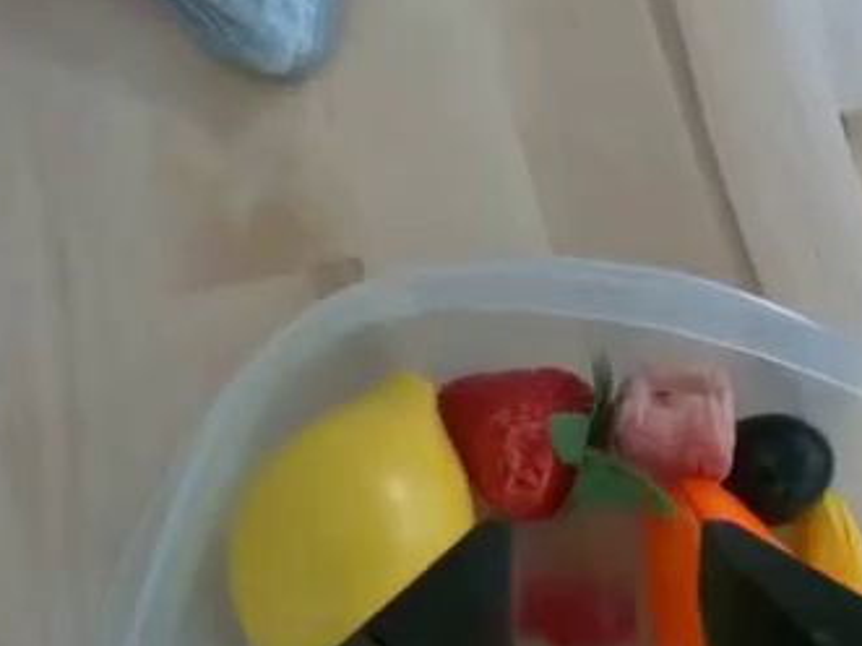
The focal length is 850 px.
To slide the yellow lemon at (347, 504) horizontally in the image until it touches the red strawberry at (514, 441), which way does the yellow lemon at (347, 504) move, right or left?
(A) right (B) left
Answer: (A)
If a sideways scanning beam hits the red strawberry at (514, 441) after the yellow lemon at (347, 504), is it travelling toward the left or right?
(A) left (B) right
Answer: (B)
